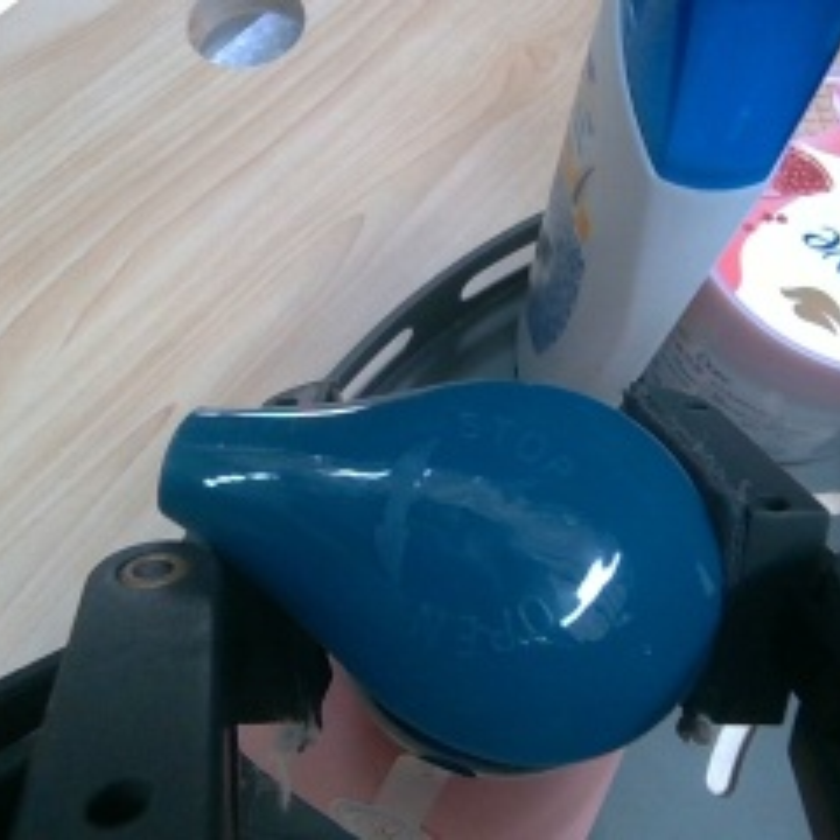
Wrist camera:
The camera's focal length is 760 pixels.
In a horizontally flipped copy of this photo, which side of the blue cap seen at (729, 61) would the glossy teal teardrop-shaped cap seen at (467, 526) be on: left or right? right
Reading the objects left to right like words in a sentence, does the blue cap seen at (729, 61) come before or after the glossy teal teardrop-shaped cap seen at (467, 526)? after
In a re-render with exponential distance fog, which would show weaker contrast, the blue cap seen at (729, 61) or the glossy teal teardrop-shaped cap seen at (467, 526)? the blue cap
